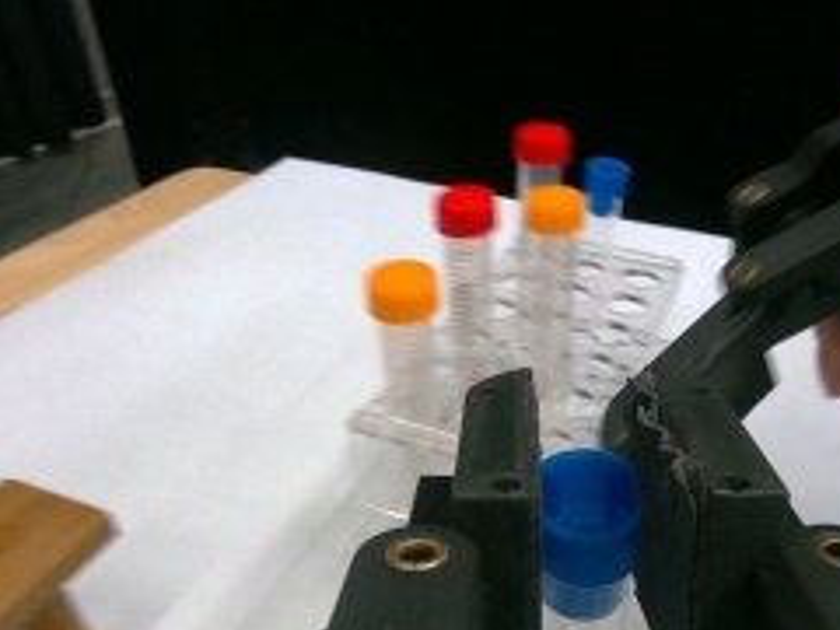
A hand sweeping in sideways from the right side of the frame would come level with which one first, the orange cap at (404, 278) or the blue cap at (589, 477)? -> The blue cap.
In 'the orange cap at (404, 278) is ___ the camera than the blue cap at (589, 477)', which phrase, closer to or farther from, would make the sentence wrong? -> Closer to.
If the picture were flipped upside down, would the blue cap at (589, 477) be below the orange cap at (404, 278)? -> No.
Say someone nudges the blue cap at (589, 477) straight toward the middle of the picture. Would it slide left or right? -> Left.
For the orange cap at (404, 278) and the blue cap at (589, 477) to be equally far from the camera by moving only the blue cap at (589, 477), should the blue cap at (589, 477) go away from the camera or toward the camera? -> Away from the camera.
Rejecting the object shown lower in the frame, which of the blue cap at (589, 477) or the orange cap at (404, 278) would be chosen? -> The orange cap.
